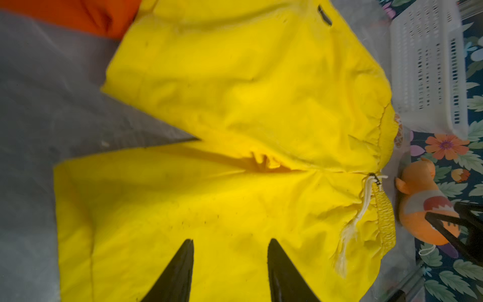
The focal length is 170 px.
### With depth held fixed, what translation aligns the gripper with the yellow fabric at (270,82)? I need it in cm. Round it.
right: 5cm and up: 7cm

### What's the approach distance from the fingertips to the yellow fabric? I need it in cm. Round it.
16cm

